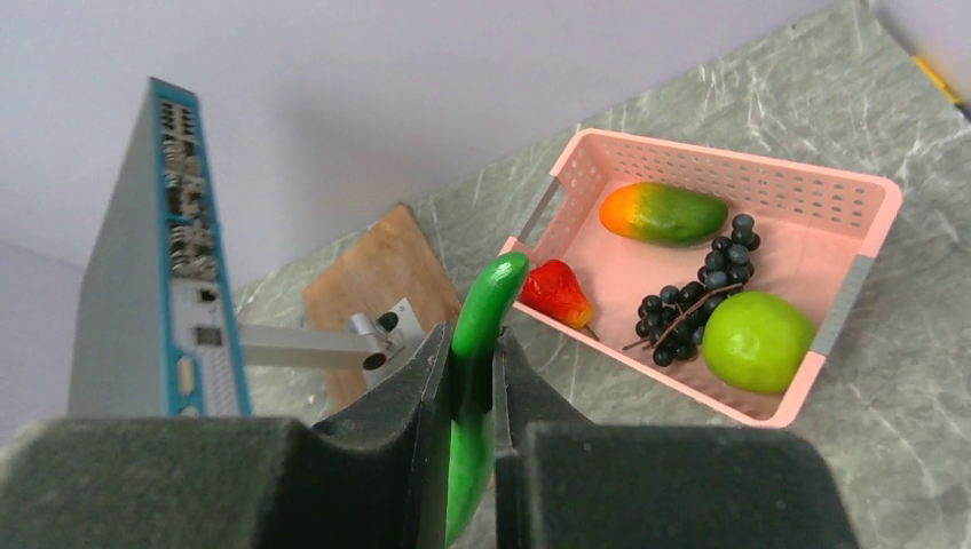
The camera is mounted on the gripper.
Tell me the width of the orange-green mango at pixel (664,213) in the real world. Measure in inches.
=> approx. 2.4 inches
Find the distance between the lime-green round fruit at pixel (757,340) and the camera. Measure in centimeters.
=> approx. 36.3 centimeters
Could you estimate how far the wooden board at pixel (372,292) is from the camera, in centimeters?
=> approx. 70.3 centimeters
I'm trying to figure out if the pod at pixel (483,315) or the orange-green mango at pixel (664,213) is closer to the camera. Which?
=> the pod
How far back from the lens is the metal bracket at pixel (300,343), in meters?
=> approx. 0.495 meters
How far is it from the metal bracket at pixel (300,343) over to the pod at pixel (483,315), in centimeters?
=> approx. 43.6 centimeters
